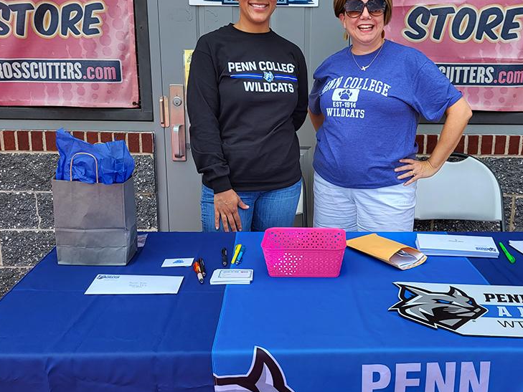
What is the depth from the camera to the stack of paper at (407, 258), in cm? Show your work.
Opposite edges: (392, 265), (423, 253)
Real size parallel to the image plane ≈ 10.5 cm
Size in the image = √((423 − 392)² + (265 − 253)²) = 33 px
Focal length ≈ 510 px
Distance from the camera = focal length × real size ÷ size in the image = 510 × 10.5 ÷ 33 = 162.3 cm
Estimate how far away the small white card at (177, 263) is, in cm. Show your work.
Opposite edges: (162, 263), (192, 262)
Real size parallel to the image plane ≈ 9.6 cm
Size in the image = √((192 − 162)² + (263 − 262)²) = 30 px
Distance from the camera = focal length × real size ÷ size in the image = 510 × 9.6 ÷ 30 = 163.2 cm
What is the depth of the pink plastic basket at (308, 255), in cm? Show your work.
Opposite edges: (261, 247), (346, 247)
Real size parallel to the image plane ≈ 24.8 cm
Size in the image = 346 − 261 = 85 px
Distance from the camera = focal length × real size ÷ size in the image = 510 × 24.8 ÷ 85 = 148.8 cm
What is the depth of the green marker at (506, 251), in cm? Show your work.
Opposite edges: (498, 242), (514, 263)
Real size parallel to the image plane ≈ 8.5 cm
Size in the image = √((514 − 498)² + (263 − 242)²) = 26 px
Distance from the camera = focal length × real size ÷ size in the image = 510 × 8.5 ÷ 26 = 166.7 cm
